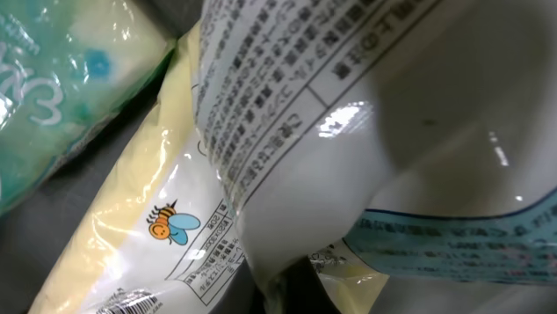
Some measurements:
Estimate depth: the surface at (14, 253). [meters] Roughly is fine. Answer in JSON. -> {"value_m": 0.12}
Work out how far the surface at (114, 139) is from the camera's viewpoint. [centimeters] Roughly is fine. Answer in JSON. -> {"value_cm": 11}
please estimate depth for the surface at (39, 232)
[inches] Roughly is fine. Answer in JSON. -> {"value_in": 5}
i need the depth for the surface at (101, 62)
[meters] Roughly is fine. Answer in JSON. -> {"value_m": 0.09}
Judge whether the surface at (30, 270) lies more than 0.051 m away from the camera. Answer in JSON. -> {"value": true}
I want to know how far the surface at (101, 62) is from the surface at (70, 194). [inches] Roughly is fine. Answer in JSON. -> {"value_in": 2}
